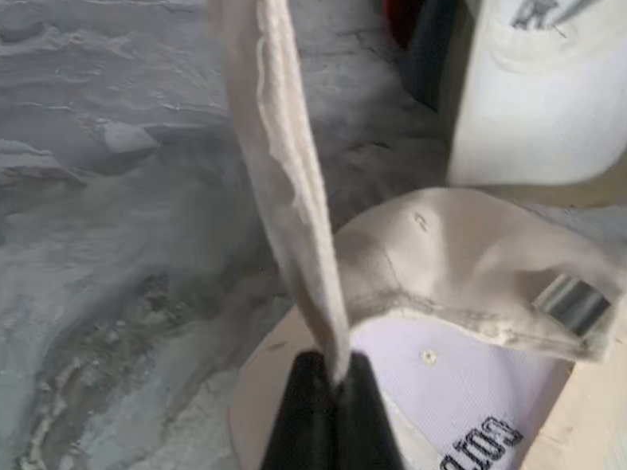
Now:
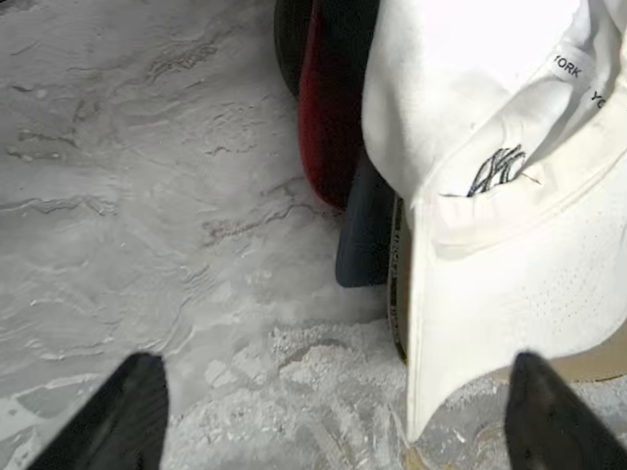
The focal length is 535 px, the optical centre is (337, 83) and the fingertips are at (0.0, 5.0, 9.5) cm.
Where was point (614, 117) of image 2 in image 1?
out of view
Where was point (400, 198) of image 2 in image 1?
[465, 2]
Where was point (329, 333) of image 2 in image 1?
[381, 138]
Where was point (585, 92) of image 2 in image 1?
out of view
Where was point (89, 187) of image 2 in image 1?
[205, 1]
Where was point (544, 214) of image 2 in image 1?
[566, 61]
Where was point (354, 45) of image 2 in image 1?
out of view
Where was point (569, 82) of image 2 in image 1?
out of view
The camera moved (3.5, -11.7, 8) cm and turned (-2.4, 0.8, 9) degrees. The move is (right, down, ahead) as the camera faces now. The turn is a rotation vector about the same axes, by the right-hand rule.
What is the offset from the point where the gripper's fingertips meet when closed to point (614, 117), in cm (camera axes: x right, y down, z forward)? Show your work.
In image 1: out of view, so can't triangulate
Depth ≈ 26.7 cm
Right of the camera = (x - centre x) * depth / focal length = (614 - 337) * 26.7 / 535 = 13.8 cm
Down from the camera = (y - centre y) * depth / focal length = (117 - 83) * 26.7 / 535 = 1.7 cm
Offset = (right, down, depth) - fingertips = (13.8, 1.7, 26.7) - (0.0, 5.0, 9.5) = (13.8, -3.3, 17.2) cm
Between the fingers? no
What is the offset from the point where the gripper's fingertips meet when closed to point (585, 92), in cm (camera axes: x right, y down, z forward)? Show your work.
In image 1: out of view, so can't triangulate
Depth ≈ 27.8 cm
Right of the camera = (x - centre x) * depth / focal length = (585 - 337) * 27.8 / 535 = 12.9 cm
Down from the camera = (y - centre y) * depth / focal length = (92 - 83) * 27.8 / 535 = 0.5 cm
Offset = (right, down, depth) - fingertips = (12.9, 0.5, 27.8) - (0.0, 5.0, 9.5) = (12.9, -4.5, 18.3) cm
Between the fingers? no
